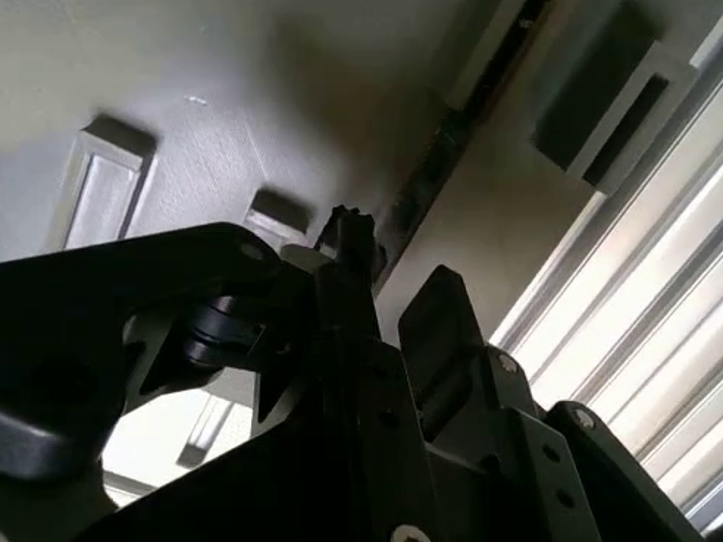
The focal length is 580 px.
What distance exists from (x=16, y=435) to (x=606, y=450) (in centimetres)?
9.0

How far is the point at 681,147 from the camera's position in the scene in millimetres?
175

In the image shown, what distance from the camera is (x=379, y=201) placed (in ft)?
0.562

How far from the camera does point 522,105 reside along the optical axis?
16.0 centimetres

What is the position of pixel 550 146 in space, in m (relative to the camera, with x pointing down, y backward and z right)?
(-0.035, -0.164, 0.053)

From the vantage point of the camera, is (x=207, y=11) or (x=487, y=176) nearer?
(x=207, y=11)

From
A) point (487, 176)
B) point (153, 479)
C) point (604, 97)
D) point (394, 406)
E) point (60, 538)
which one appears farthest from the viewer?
point (153, 479)

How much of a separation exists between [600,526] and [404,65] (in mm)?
118

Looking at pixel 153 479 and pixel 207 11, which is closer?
pixel 207 11

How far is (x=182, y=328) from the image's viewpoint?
3.93 inches

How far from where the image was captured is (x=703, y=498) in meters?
0.244

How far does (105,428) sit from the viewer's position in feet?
0.215

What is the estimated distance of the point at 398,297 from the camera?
0.608ft

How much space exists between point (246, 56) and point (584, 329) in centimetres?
14.2

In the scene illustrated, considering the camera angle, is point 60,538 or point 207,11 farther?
point 207,11

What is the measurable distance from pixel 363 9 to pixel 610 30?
2.55 inches

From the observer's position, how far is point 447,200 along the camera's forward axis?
0.563 feet

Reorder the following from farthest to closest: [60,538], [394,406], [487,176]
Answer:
1. [487,176]
2. [394,406]
3. [60,538]

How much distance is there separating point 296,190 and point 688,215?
125 millimetres

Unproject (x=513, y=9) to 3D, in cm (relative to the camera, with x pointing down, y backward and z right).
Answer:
(-5.8, -13.1, 3.4)

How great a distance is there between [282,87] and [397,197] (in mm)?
44

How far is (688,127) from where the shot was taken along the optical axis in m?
0.173

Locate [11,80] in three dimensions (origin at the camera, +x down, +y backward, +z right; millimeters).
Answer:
(-50, -153, -91)
